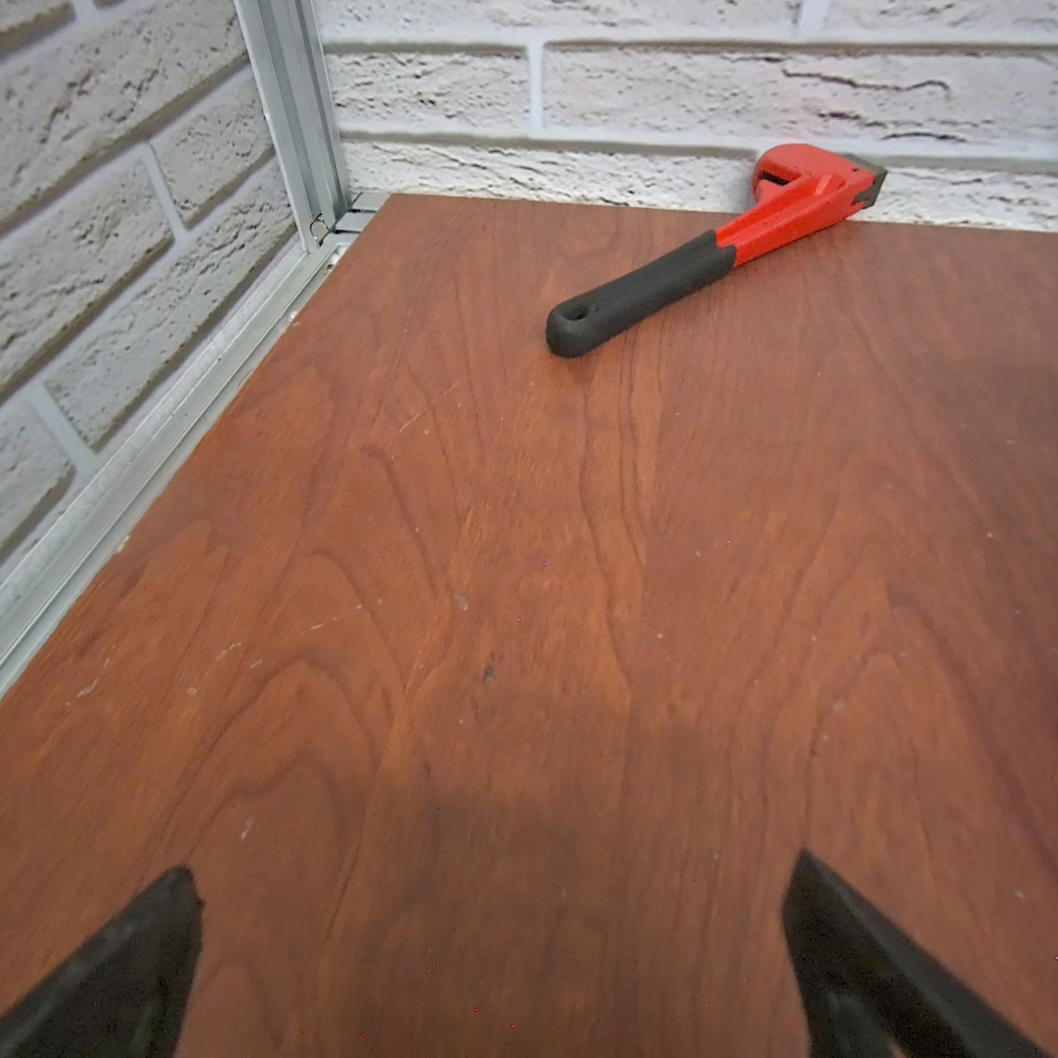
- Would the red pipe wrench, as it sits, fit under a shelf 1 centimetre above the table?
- No.
